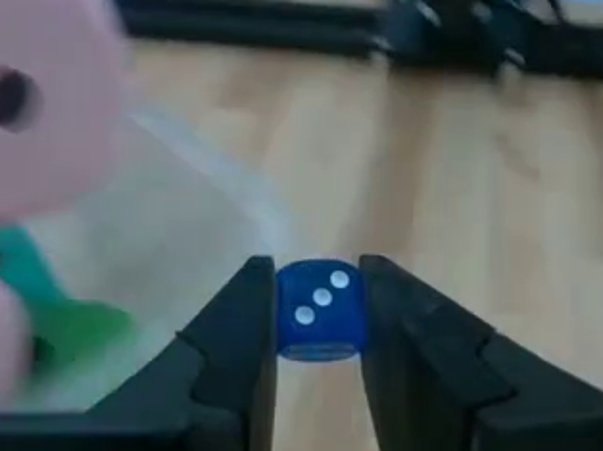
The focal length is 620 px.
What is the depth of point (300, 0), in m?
0.627
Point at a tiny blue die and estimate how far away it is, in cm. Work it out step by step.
Location: (317, 309)
Edges: (321, 260), (321, 361)
Span in pixels = 361 - 260 = 101 px
Physical span: about 1.7 cm
Depth = focal length * physical span / span in pixels = 620 * 1.7 / 101 = 10.4 cm
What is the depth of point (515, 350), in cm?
7.1
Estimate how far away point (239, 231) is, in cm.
16.8
